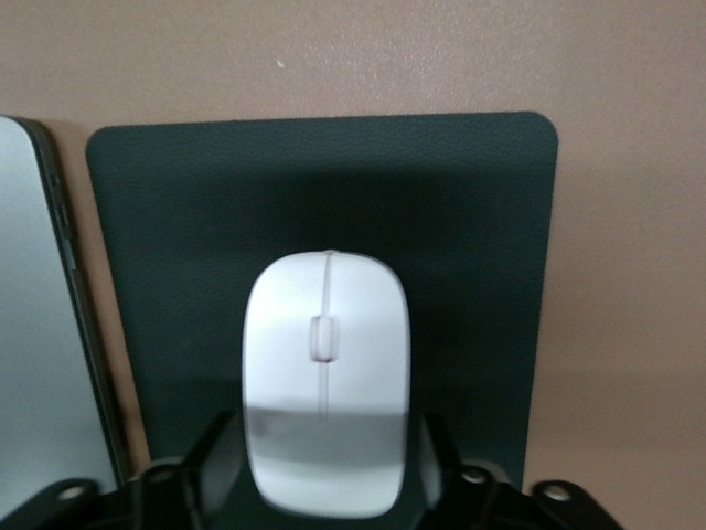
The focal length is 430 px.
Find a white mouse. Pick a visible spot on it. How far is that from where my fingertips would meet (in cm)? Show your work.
Where the fingertips would meet: pixel (329, 431), depth ≈ 16.4 cm
White mouse: pixel (327, 319), depth ≈ 14.7 cm
Ahead = object depth - fingertip depth = 14.7 - 16.4 = -1.7 cm
Right of the fingertips ≈ 0.0 cm
Down from the fingertips ≈ -4.5 cm
Total distance = √(ahead² + right² + down²) = √((-1.7)² + 0.0² + (-4.5)²) = 4.8 cm
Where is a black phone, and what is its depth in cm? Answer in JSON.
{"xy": [62, 431], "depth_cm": 17.5}
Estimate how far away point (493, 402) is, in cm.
17.2
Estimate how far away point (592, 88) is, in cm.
13.7
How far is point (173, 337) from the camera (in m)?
0.17
